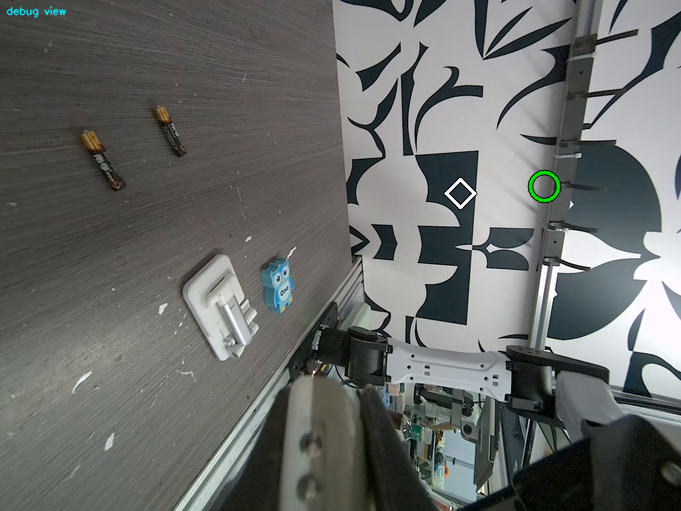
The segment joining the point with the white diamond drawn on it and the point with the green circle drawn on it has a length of 16.0 cm.
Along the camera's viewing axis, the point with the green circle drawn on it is 61.8 cm out.
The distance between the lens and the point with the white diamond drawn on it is 68.0 cm.
